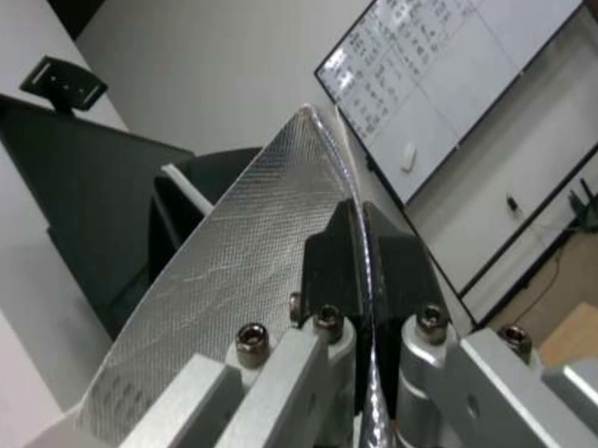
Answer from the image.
how far away is the spot at pixel <455, 189> from the spot at pixel <162, 69>
[metres] Roughly is fine. Reply in plain English. I get 2.2m.
How far is the spot at pixel <455, 189> from where the picture was taken? [metres] Roughly is fine. Reply in plain English. The camera is 2.7m from the spot at pixel <455, 189>.
Which of the spot at pixel <162, 69> and the spot at pixel <418, 187> is at the greater distance from the camera? Reply in plain English. the spot at pixel <162, 69>
The spot at pixel <138, 66> is how far from the camera? [metres] Roughly is fine. Reply in plain English. That's 2.9m.
is the spot at pixel <517, 9> behind the spot at pixel <122, 148> depth-wise yes
Depth of the spot at pixel <380, 16> from the viewer? [metres] Roughly is fine. Reply in plain English. The spot at pixel <380, 16> sits about 2.4m away.
